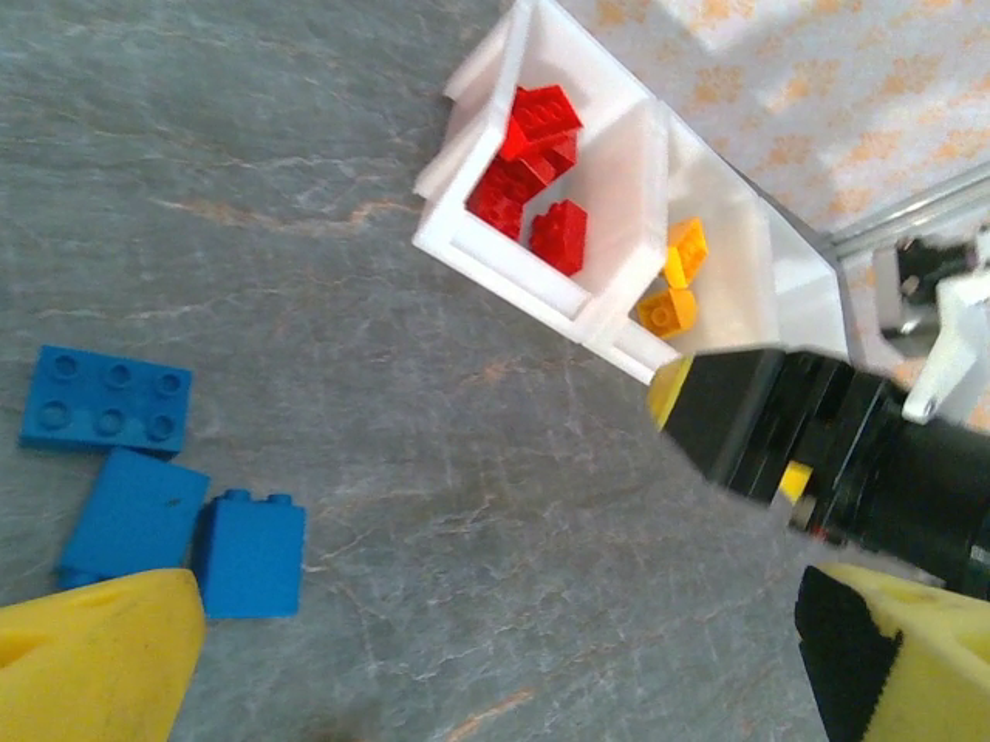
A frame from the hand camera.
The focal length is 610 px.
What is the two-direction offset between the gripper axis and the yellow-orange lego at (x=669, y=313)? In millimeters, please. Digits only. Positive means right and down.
124, 80
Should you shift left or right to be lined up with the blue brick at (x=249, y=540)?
left
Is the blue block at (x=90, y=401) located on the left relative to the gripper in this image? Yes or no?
yes
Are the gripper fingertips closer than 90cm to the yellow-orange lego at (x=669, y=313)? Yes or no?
yes
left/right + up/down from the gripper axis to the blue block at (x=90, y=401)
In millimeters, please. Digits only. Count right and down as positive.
-138, 26
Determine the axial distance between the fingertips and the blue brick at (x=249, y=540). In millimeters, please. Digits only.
95
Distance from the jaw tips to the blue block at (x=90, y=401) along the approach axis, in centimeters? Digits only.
10.9
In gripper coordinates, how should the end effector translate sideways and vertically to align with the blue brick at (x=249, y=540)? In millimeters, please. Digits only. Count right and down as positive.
-86, 73
